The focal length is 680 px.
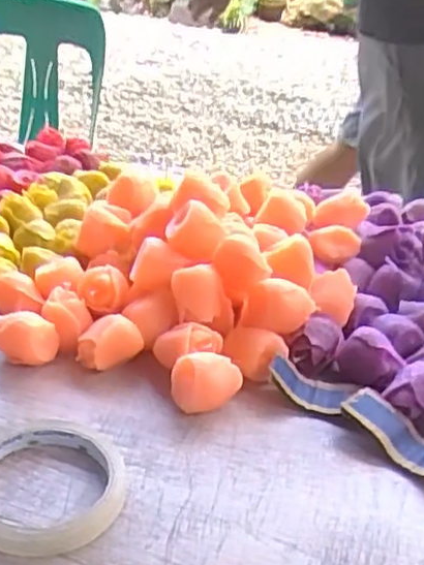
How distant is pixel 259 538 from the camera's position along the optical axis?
1.167 ft

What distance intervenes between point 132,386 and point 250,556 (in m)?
0.16

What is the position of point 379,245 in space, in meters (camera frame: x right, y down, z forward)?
(0.139, -0.029, 0.600)

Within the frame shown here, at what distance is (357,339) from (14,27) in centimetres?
123.5

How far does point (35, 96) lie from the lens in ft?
5.28

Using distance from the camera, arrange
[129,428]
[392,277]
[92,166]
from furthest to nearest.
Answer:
[92,166]
[392,277]
[129,428]

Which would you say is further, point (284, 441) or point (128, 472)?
point (284, 441)

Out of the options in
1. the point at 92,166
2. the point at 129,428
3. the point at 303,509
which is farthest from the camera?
the point at 92,166

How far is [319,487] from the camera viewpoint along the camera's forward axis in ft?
1.29

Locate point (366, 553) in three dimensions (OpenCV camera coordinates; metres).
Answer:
(0.083, 0.144, 0.353)

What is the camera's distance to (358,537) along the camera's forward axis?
1.187 ft

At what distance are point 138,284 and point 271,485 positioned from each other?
0.616 ft

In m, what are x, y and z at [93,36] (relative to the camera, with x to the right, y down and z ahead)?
(-0.252, -0.508, 1.516)

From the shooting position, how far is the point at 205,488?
38.3 cm

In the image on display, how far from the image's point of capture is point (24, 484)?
1.225ft

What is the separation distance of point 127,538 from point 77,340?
161 millimetres

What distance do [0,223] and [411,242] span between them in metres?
0.35

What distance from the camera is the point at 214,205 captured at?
0.53 metres

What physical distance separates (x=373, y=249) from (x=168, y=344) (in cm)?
22.3

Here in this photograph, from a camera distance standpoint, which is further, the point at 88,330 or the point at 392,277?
the point at 392,277

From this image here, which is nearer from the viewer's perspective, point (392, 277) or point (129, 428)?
point (129, 428)

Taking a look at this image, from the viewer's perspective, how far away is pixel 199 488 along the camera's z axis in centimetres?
38.3

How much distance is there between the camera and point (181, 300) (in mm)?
475
